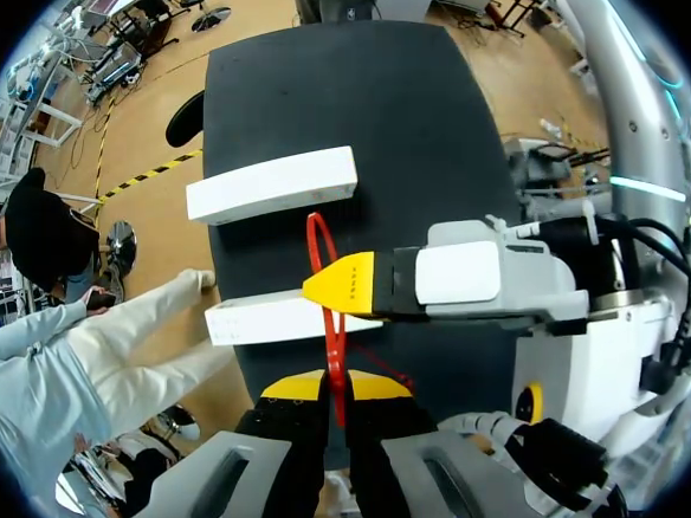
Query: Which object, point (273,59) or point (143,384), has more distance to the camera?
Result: Point (143,384) is deeper.
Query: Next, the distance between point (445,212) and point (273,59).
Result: Approximately 0.544 metres.
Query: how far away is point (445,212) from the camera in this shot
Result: Somewhere near 0.478 metres.
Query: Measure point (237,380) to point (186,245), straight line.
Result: About 0.849 metres apart.
